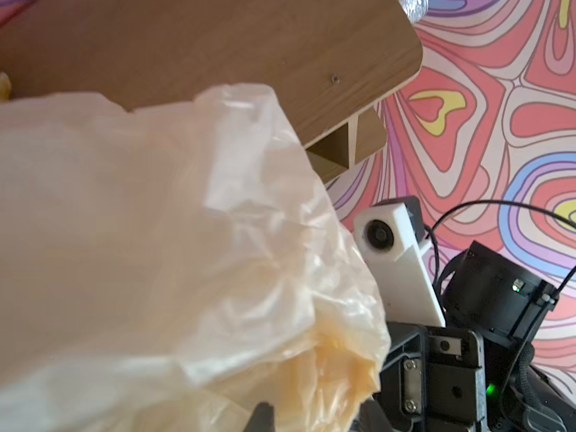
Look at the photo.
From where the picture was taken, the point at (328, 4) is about 335 mm away.
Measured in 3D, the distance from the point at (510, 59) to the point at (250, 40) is 579 mm.
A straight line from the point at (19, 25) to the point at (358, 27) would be 350 mm long.
